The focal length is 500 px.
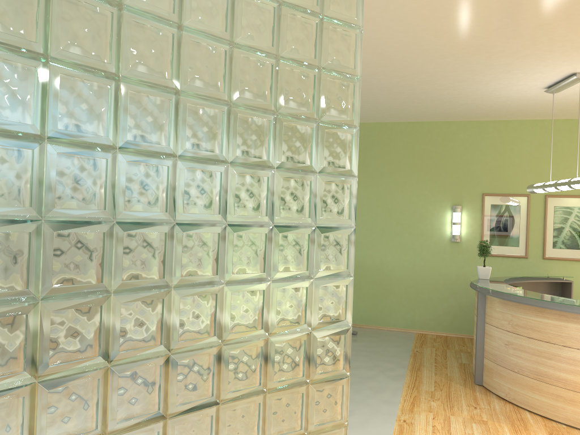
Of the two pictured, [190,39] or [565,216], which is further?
[565,216]

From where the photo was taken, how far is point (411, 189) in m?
8.36

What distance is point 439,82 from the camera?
599 centimetres

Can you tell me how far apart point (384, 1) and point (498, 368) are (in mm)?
3907

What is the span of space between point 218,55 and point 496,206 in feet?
23.8

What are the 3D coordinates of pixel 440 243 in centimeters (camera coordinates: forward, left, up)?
(822, -246, -42)

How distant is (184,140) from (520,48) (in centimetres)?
426

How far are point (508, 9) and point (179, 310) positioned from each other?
11.9 feet

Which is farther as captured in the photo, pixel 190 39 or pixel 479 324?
pixel 479 324

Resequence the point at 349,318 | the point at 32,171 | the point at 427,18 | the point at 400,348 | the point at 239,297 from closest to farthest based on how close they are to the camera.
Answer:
1. the point at 32,171
2. the point at 239,297
3. the point at 349,318
4. the point at 427,18
5. the point at 400,348

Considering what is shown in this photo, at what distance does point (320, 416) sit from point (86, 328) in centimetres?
101

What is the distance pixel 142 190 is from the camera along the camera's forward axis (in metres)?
1.46

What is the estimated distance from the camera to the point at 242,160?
5.58 ft

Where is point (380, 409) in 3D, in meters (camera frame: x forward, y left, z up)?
(4.87, -0.88, -1.86)

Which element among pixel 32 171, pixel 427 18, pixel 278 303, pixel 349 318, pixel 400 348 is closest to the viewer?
pixel 32 171

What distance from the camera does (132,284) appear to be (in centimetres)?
144

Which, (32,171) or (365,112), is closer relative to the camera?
(32,171)

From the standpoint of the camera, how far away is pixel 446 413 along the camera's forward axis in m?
4.84

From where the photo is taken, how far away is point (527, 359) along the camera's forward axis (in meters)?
4.98

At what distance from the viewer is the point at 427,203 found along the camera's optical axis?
326 inches

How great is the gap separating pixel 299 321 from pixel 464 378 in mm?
4795

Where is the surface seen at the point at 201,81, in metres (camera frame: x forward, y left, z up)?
(1.59, 0.28, 0.43)

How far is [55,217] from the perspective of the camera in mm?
1265
